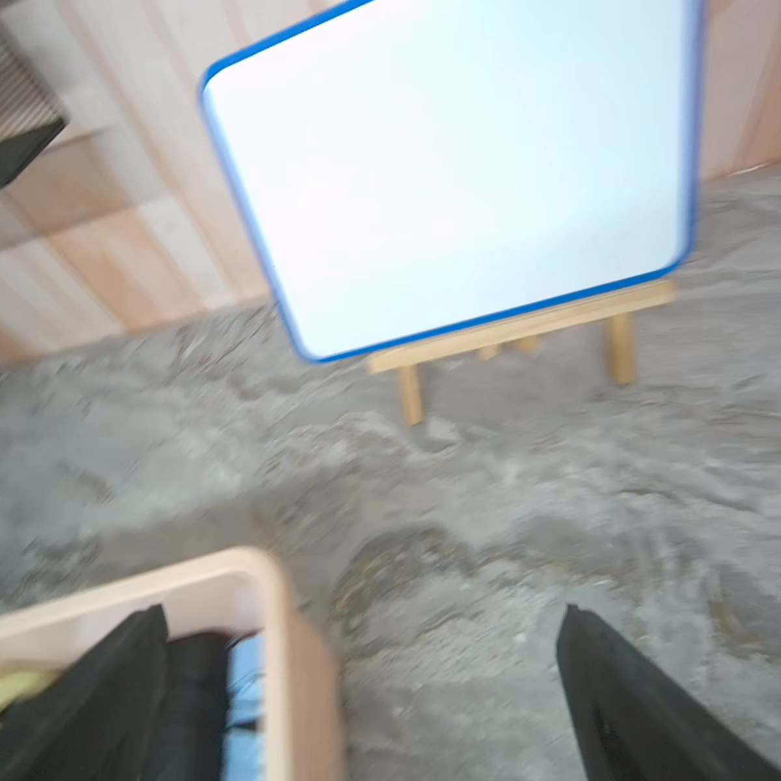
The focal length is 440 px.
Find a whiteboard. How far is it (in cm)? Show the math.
Pixel: (456, 183)
Edges: (240, 206), (698, 92)
Span in the image = √((698 − 240)² + (206 − 92)²) = 472 px
Actual span ≈ 30.4 cm
Depth = focal length × actual span ÷ span in the image = 440 × 30.4 ÷ 472 = 28.3 cm
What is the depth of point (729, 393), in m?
0.34
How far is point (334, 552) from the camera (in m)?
0.37
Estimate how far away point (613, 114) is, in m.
0.27
